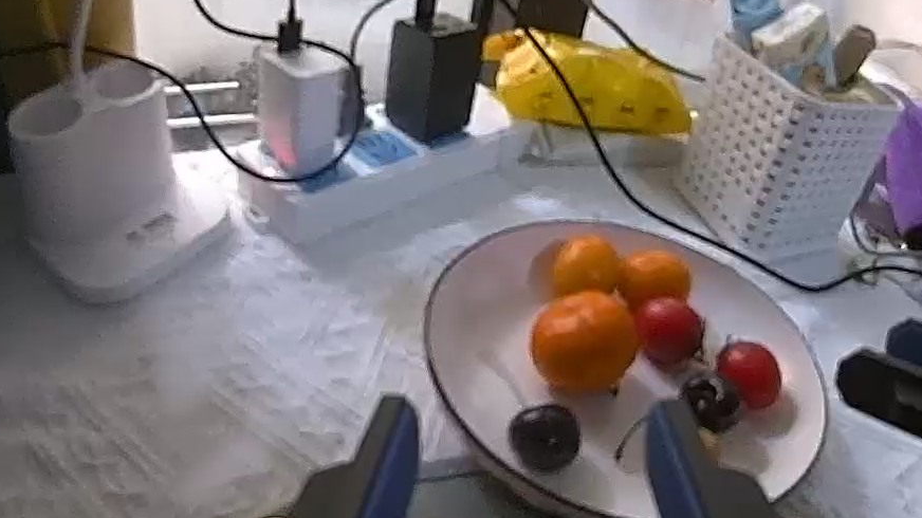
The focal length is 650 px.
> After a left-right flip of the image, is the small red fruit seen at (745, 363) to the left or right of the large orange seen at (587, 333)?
left
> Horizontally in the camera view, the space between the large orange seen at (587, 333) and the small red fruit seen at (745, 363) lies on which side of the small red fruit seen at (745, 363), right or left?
left
